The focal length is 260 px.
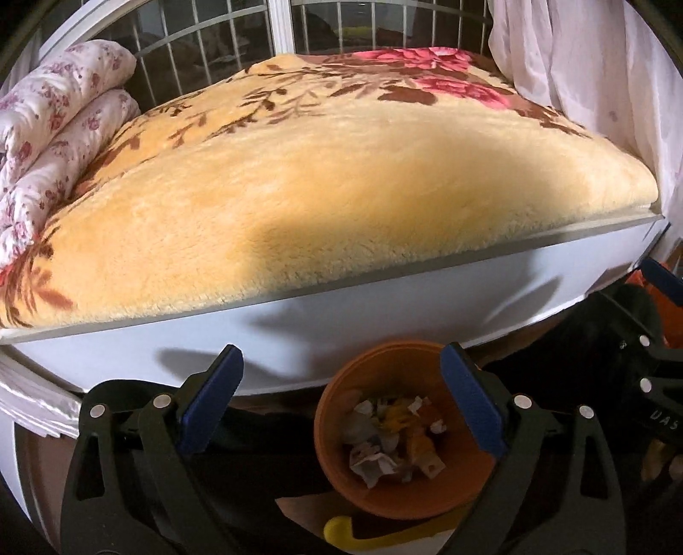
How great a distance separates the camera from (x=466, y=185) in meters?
0.144

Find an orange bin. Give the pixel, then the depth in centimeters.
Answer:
(384, 491), 30.0 centimeters

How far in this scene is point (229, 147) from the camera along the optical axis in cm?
18.6

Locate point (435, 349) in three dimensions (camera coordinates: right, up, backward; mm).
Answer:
(122, -95, -326)

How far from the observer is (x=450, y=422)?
385 millimetres

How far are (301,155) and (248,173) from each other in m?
0.036

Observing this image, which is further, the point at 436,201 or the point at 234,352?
the point at 436,201

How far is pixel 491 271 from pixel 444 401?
258mm

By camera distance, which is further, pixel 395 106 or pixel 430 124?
pixel 395 106

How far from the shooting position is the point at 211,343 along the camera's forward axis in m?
0.276

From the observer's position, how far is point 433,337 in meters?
0.404

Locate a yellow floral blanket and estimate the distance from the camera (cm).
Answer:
[325,179], 14.2 cm

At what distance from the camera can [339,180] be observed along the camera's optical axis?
0.142m

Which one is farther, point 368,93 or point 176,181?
point 368,93

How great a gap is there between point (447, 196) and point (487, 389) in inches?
4.44

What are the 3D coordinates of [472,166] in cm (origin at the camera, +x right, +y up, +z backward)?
(8.5, 7.4, -14.8)

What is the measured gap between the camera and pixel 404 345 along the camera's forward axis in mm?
330

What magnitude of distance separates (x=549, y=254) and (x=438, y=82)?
0.365 m

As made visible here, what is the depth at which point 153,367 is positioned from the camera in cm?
31.2
